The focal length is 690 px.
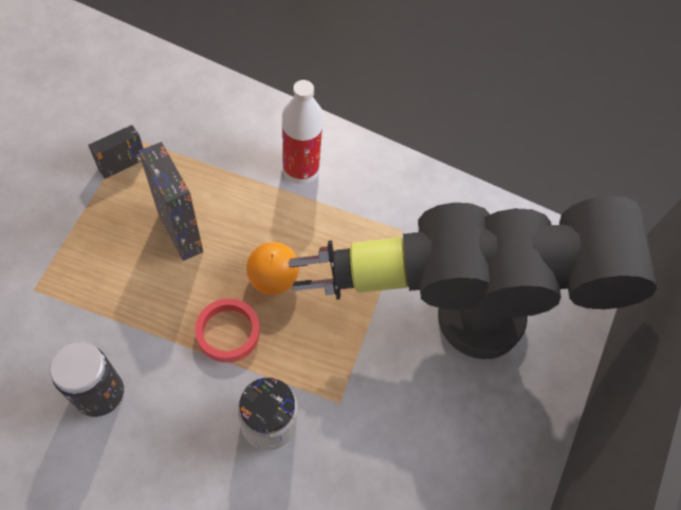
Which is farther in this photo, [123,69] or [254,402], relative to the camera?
[123,69]

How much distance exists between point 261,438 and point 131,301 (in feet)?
1.067

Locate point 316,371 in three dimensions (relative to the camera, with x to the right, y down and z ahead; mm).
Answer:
(-36, 178, 1051)

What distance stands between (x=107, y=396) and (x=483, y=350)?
55.3cm

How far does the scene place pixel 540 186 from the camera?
2.193 m

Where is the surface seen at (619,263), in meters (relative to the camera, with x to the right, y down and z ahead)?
(0.340, 0.010, 0.839)

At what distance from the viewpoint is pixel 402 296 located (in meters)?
1.121

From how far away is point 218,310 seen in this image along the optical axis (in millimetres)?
1077

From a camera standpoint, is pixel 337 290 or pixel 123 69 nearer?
pixel 337 290

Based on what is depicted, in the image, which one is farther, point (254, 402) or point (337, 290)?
point (337, 290)

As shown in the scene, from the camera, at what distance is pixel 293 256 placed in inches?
42.15

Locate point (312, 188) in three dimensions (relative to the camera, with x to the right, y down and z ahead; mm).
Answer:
(-49, -117, 1206)

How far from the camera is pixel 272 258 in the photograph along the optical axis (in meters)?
1.050

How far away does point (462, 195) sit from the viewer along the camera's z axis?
4.006 ft

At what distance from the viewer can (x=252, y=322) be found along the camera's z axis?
1055 millimetres

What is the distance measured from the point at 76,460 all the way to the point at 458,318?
59.7 centimetres

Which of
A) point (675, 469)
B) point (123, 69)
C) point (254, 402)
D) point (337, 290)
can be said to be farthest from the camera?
point (123, 69)

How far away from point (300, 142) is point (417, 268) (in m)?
0.315

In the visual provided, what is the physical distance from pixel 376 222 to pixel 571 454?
18.86 inches

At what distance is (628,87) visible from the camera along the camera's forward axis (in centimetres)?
241.7

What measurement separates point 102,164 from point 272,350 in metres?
0.427

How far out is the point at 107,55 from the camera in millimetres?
1312

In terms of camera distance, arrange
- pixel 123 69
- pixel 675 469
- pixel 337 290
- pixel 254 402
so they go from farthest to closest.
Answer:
pixel 123 69 > pixel 337 290 > pixel 254 402 > pixel 675 469
